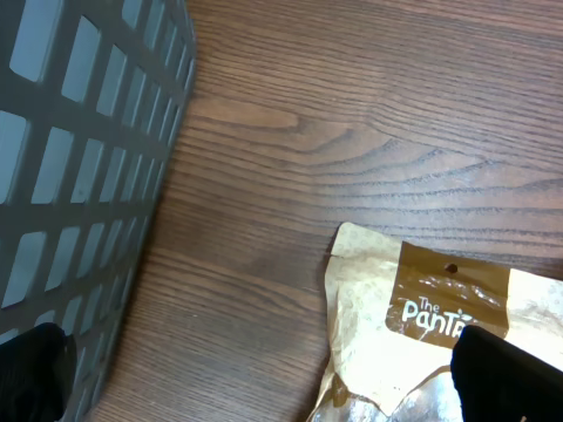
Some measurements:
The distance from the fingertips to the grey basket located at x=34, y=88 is 10 cm.
